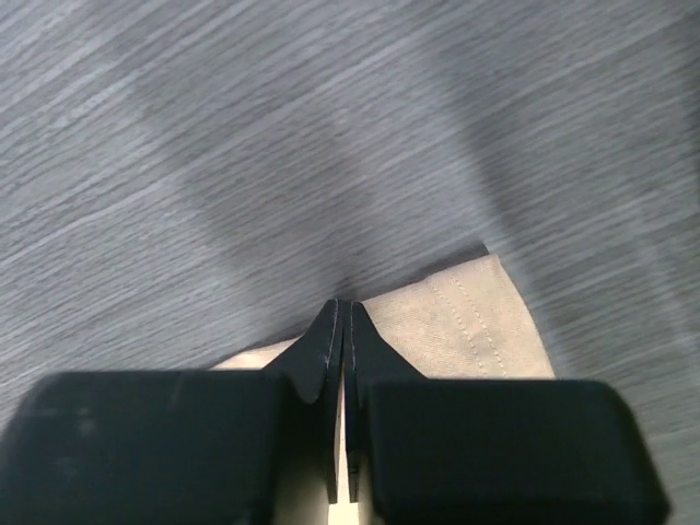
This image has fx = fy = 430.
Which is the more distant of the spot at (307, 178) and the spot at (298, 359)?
the spot at (307, 178)

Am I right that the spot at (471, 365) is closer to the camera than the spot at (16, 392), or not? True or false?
true

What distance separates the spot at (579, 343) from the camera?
about 0.147 m

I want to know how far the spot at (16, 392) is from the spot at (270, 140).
about 0.152 m

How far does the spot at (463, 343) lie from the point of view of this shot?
about 0.149 m

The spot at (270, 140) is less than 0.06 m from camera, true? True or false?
false

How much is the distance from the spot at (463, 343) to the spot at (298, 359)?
about 0.077 m

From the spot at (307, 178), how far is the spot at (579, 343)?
about 0.109 m

